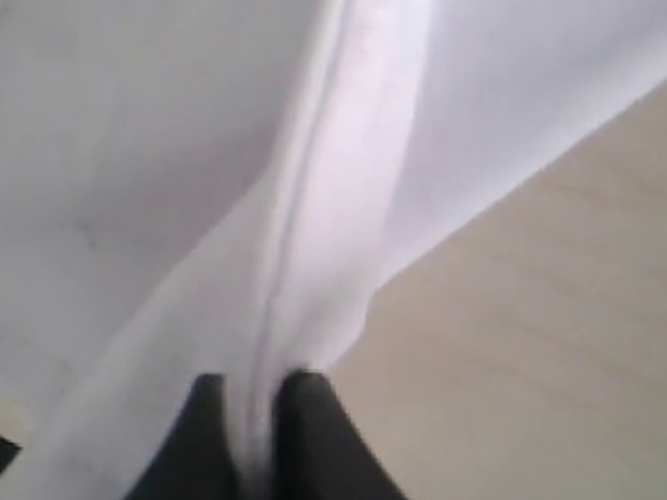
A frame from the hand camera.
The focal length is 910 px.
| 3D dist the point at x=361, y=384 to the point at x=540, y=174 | 55 mm. |
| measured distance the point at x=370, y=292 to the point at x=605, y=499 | 51 mm. |
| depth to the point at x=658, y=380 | 140 mm. |
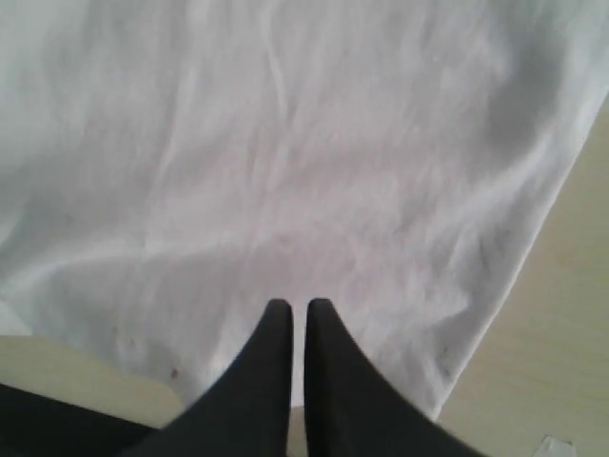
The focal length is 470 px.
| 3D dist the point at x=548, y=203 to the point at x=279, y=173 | 87 mm. |
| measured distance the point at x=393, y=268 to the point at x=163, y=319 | 90 mm. |
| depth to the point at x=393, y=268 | 166 mm. |
